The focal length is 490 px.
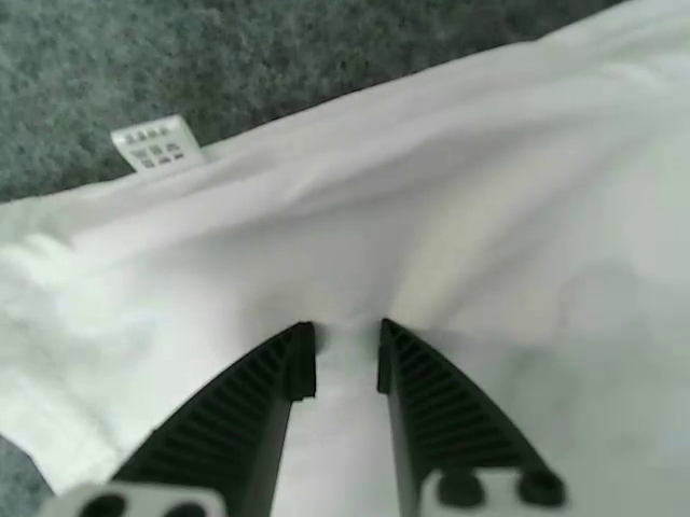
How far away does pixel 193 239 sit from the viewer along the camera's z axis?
133mm

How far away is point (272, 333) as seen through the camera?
14.4 cm

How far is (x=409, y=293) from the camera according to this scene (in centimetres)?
14.4

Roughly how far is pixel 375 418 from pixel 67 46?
129mm

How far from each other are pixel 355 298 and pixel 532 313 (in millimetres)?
54

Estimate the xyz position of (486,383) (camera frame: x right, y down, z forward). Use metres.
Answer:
(0.045, 0.039, 0.154)

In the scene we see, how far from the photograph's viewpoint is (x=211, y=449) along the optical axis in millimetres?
100

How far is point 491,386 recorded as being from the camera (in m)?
0.15

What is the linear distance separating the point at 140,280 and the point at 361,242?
6.3cm

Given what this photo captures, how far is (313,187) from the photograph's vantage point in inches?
5.11

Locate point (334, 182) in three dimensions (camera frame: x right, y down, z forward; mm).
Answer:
(-2, -21, 130)

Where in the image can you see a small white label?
[156,145]

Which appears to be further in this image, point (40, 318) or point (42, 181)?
point (40, 318)

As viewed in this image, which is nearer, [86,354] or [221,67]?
[221,67]

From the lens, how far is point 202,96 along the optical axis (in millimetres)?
108

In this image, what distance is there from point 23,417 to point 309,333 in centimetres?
8.4

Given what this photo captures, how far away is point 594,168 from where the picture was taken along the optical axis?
0.442ft
